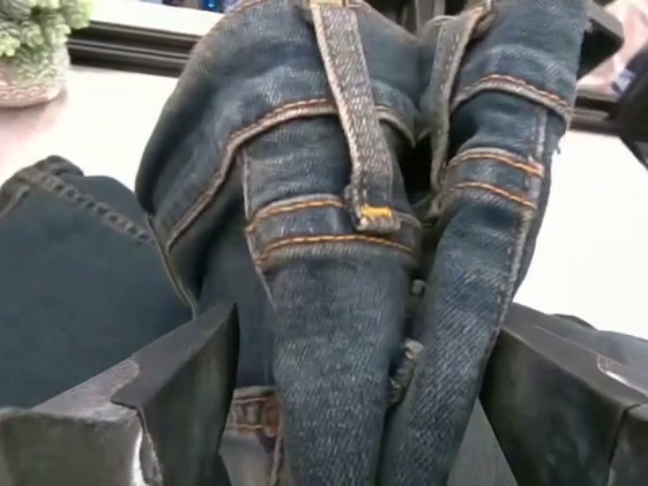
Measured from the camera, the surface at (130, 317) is 25.5 centimeters away.
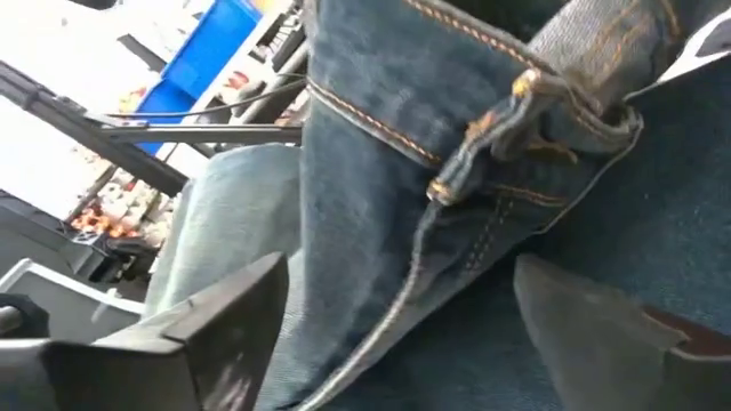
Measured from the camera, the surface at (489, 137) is 10.2 centimeters away.
